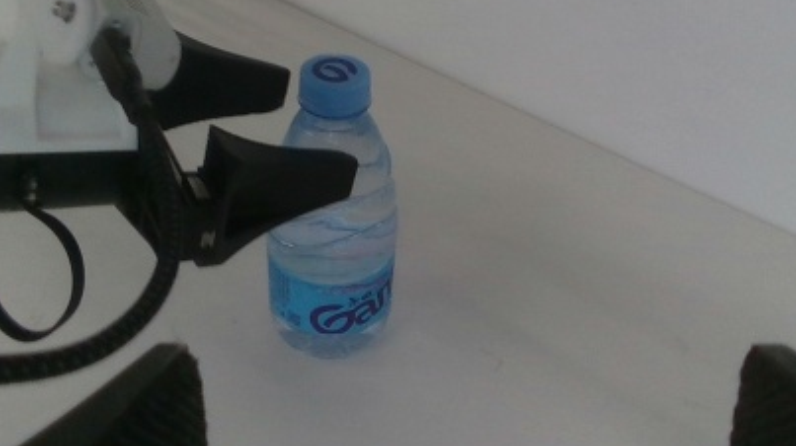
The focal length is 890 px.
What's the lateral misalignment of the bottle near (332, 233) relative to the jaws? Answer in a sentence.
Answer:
It's 51 mm to the left.
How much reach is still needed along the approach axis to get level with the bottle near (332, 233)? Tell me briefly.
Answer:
Around 280 mm forward.
